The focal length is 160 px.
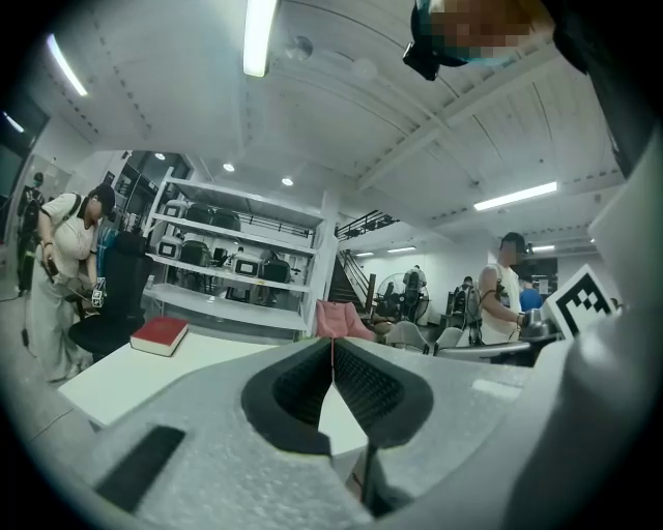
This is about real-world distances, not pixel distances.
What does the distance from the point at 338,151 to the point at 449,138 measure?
4.724ft

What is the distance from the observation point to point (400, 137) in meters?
1.489

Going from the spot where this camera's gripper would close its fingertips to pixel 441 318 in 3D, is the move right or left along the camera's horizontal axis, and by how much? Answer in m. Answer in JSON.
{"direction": "right", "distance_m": 2.905}

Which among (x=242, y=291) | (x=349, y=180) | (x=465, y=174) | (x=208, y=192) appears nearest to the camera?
(x=208, y=192)

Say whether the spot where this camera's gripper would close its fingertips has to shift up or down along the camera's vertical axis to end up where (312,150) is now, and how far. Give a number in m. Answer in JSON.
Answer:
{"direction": "up", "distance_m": 1.661}

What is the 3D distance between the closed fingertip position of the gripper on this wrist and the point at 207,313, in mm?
1713

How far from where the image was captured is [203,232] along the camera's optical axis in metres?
1.535

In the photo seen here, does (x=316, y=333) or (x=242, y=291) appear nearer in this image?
(x=316, y=333)

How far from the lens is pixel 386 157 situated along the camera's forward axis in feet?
5.962

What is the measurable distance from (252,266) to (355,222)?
636.4 cm

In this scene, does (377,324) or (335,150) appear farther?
(377,324)

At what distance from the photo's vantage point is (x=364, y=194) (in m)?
2.661

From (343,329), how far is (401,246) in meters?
4.291

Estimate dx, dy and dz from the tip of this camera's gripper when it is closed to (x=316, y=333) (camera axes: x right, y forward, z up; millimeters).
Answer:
(-217, 1797, -894)

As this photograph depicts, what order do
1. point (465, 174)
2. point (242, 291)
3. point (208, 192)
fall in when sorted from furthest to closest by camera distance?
point (242, 291) > point (465, 174) > point (208, 192)

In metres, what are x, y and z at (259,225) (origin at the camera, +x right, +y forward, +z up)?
(-3.554, 7.117, 1.734)

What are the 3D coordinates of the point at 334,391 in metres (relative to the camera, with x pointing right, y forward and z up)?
(0.005, 0.467, -0.473)

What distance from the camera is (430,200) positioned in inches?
101.64

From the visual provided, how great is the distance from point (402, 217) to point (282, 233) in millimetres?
5882

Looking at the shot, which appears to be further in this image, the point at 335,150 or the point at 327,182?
the point at 327,182

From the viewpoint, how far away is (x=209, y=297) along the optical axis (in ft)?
5.499

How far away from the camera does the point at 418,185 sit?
7.510ft

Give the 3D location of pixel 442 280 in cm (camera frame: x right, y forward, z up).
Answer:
(321.1, 400.4, -56.5)

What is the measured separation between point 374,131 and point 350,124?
0.293m

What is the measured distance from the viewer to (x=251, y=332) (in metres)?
2.013

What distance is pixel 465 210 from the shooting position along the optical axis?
2.510m

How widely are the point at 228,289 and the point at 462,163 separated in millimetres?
4639
